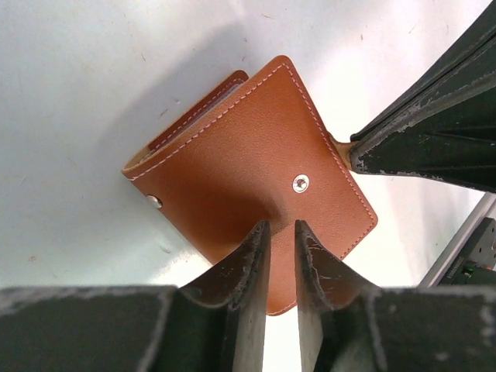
Taken left-right from the claw, the card holder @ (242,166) is located 15 mm to the left.
The z-distance from the camera to the card holder is 136 mm.
